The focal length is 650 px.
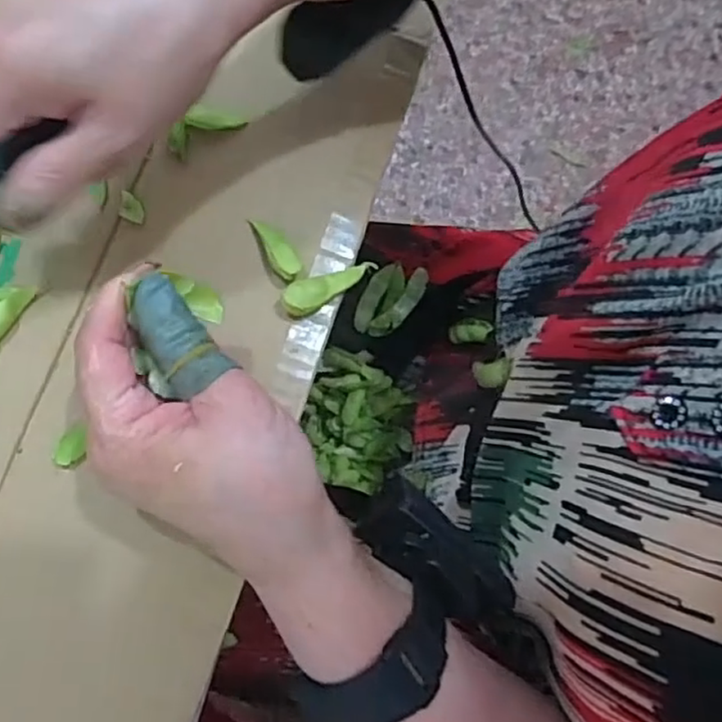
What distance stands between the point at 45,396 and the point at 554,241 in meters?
0.284

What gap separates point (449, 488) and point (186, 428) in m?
0.258

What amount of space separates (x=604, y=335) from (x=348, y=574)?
0.481 feet

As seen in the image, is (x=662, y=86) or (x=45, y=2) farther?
(x=662, y=86)

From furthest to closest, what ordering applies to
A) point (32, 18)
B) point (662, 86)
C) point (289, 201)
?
point (662, 86) → point (289, 201) → point (32, 18)

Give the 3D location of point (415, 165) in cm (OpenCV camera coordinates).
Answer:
(7.9, -33.2, 113.3)

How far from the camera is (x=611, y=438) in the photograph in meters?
0.285

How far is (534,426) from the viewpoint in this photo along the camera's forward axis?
0.360 metres

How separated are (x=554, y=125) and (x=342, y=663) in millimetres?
1128

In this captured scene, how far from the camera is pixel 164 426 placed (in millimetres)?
224

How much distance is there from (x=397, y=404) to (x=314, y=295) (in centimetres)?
24.8

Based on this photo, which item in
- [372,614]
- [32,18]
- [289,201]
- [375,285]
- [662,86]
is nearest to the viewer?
[32,18]

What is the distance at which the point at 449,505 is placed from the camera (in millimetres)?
441

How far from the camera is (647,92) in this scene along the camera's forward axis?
1.231 m

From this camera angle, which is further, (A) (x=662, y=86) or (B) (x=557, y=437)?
(A) (x=662, y=86)

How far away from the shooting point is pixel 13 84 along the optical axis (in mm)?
199

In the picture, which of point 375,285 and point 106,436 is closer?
point 106,436

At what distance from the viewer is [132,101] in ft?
0.681

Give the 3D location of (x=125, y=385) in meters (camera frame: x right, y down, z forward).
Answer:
(-0.087, 0.009, 0.226)

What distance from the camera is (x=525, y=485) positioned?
1.155 feet

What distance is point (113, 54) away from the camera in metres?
0.199

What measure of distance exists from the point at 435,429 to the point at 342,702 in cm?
25.2

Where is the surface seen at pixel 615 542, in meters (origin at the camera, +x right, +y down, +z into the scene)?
(0.087, 0.065, 0.263)
